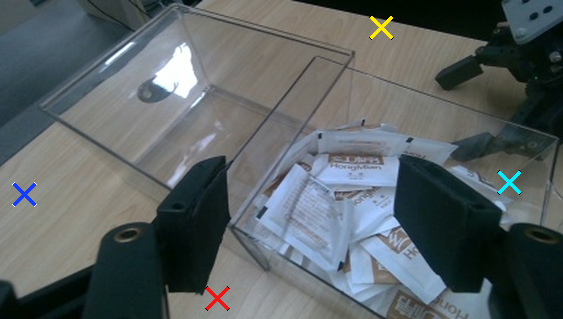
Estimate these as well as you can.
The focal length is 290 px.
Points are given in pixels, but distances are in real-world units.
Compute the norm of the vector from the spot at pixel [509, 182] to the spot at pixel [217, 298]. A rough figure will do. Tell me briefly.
Around 24 centimetres.
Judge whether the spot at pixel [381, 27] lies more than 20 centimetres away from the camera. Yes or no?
Yes
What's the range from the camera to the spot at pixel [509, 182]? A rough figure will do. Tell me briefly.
Around 21 centimetres.
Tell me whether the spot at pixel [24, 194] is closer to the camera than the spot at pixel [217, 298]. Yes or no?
No
